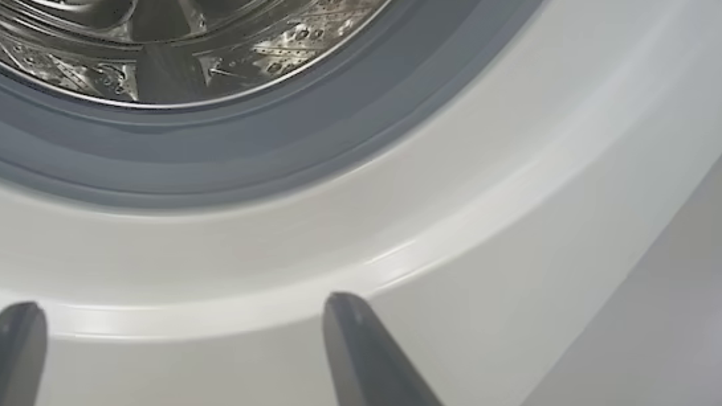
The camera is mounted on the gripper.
1. How far away does the surface at (619,339) sit from the point where this was shot? Answer in centimetres. Return JSON.
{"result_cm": 78.4}
2. How far does the surface at (488,277) sit from the surface at (121,230)? Answer in centimetres. Return JSON.
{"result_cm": 20.9}
3. Can you tell how far the surface at (629,87) is from the camera? Answer in centimetres. Return JSON.
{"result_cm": 33.4}
4. I'd like to know the distance between the surface at (619,339) and the surface at (459,91). Answer in centimetres. Return JSON.
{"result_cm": 55.4}
5. How far do you reckon the surface at (629,87) is from the surface at (456,284)? Answer in centimetres. Return JSON.
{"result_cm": 13.6}
6. Where along the depth axis is the surface at (456,284), counting from the camera? Answer in centimetres. Return JSON.
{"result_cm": 39.4}
